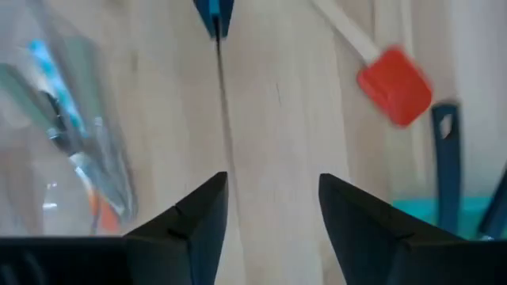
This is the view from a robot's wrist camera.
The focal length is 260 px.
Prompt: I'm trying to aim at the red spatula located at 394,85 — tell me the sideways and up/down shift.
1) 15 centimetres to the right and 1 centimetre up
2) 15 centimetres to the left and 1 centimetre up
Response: 1)

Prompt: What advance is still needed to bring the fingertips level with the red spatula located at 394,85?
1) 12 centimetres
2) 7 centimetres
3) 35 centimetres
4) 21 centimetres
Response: 4)

